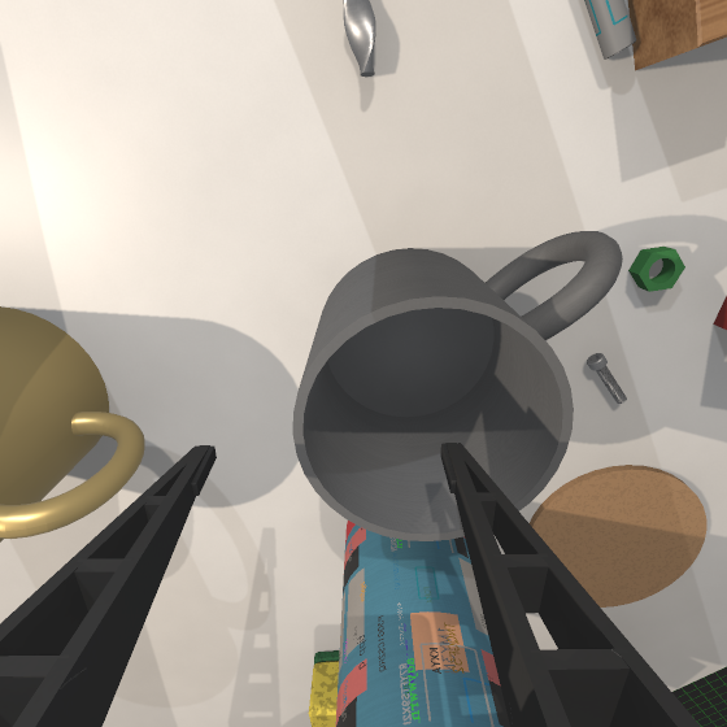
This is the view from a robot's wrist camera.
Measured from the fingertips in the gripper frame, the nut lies 14 cm to the right, 3 cm up and 8 cm forward.
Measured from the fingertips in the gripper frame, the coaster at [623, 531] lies 15 cm to the right, 10 cm down and 7 cm forward.
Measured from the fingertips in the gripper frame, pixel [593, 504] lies 13 cm to the right, 9 cm down and 8 cm forward.
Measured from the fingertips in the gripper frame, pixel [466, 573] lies 5 cm to the right, 8 cm down and 3 cm forward.
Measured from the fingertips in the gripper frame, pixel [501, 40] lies 6 cm to the right, 12 cm up and 9 cm forward.
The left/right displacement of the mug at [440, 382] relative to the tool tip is 5 cm to the right.
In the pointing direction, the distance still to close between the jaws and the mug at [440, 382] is 8 cm.
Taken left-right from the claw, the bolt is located 12 cm to the right.
